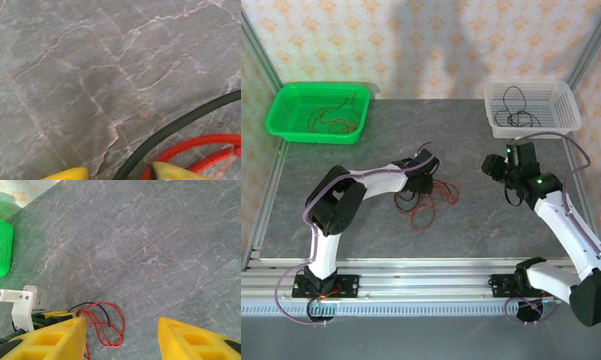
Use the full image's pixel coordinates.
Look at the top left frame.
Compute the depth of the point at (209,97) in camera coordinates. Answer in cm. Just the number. 9.8
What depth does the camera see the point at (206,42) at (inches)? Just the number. 3.8
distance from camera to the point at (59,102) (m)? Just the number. 0.094
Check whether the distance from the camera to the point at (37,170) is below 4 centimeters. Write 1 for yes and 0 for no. 0
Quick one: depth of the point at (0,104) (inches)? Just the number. 3.7
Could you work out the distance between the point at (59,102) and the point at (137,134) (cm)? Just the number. 3.0
